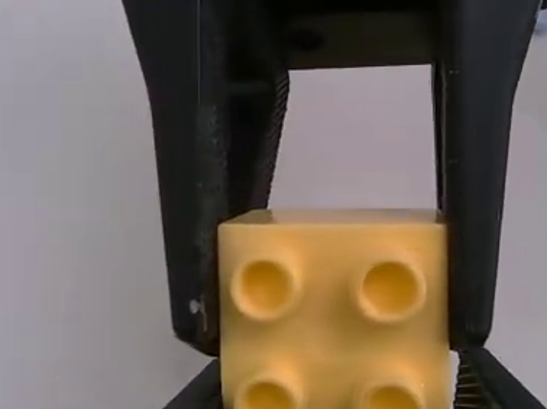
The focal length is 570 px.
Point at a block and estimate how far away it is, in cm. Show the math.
Location: (335, 354)
Endpoints: (220, 359), (450, 359)
Size in the image = 450 - 220 = 230 px
Real size ~ 3.1 cm
Depth = focal length * real size / size in the image = 570 * 3.1 / 230 = 7.7 cm
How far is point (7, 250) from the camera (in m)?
0.225
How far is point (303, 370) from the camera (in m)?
0.075
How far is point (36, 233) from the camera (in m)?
0.233
